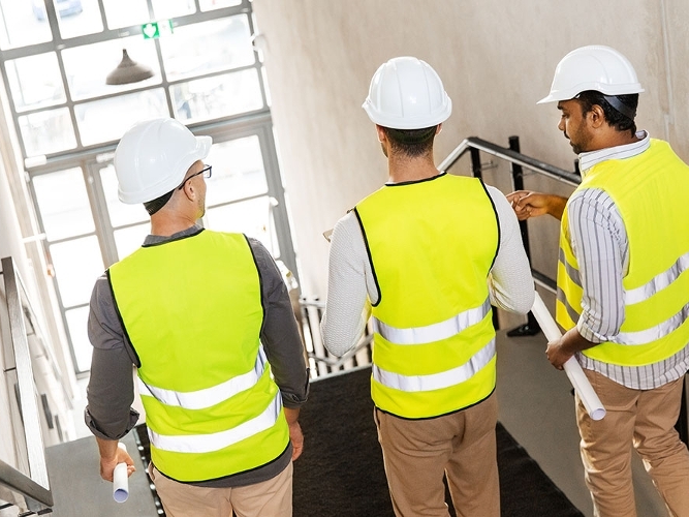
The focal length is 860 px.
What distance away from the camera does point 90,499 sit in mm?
3084

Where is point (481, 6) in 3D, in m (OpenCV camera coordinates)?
(0.62, -1.14, 3.89)

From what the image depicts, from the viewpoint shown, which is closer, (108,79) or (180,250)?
(180,250)

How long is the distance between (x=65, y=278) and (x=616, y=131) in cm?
908

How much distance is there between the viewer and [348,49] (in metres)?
6.30

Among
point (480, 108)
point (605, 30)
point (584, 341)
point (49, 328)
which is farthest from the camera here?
point (49, 328)

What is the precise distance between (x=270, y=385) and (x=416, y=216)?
0.56 m

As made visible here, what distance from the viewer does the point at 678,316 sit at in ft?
7.35

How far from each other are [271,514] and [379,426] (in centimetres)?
36

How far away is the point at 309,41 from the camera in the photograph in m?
7.39

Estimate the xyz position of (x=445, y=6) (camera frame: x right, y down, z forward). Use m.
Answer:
(0.51, -1.27, 4.36)

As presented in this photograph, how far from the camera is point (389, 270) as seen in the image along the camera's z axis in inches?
78.8

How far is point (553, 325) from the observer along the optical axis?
2.35 meters

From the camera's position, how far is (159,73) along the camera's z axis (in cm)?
1016

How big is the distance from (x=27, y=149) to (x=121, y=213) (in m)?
1.27

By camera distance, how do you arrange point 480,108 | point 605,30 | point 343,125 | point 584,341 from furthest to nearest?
1. point 343,125
2. point 480,108
3. point 605,30
4. point 584,341

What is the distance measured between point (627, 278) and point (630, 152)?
1.02 ft

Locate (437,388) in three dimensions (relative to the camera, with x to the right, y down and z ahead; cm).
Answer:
(23, 32, 215)

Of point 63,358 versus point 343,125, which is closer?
point 343,125

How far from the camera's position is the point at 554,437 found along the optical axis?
3157 mm

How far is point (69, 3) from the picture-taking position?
32.1 ft

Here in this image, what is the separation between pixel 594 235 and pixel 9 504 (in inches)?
59.1

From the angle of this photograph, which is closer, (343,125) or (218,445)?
(218,445)
